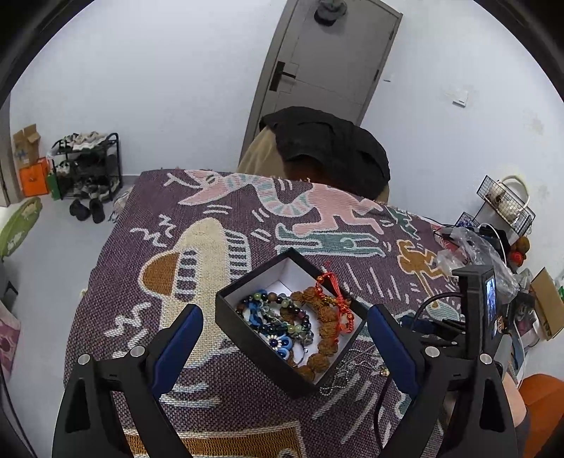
The segment joining point column 372, row 309 and the grey door near column 327, row 63 has a length of 174.5 cm.
Looking through the camera, the woven cloth near column 211, row 246 is about 29.0 cm away.
Of the pair point column 381, row 101 and the black garment near column 327, row 140, the one farther out is point column 381, row 101.
Relative to the camera, point column 372, row 309 sits at a depth of 10.4 cm.
The grey door near column 327, row 63 is at a depth of 115.4 cm.
Between point column 269, row 329 and point column 201, row 73, the one more in the foreground is point column 269, row 329.
